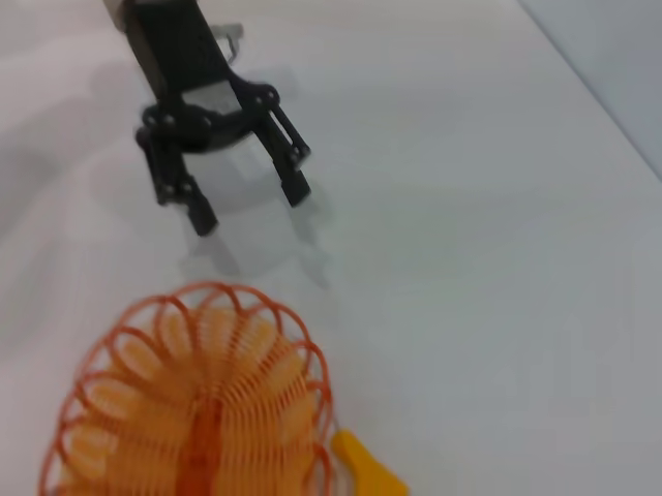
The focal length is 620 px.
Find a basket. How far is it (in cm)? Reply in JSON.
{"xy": [191, 397], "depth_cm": 34.9}
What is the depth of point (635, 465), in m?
0.36
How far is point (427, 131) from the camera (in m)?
0.56
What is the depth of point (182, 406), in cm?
34.5
